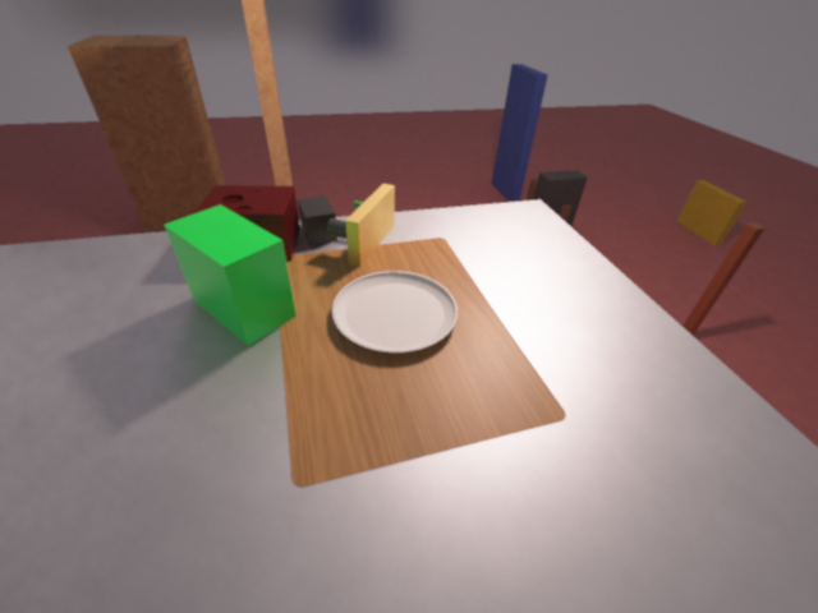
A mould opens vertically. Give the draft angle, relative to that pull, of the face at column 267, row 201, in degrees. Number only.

90

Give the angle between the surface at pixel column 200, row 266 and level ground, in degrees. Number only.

90

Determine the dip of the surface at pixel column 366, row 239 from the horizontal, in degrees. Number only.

90

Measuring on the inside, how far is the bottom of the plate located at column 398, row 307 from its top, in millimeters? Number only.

10

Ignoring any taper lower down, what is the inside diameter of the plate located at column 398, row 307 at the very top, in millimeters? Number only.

158

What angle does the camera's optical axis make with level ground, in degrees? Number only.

40

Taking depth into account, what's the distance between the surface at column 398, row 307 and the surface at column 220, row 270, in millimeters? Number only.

224

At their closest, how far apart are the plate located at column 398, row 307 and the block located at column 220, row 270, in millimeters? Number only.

48

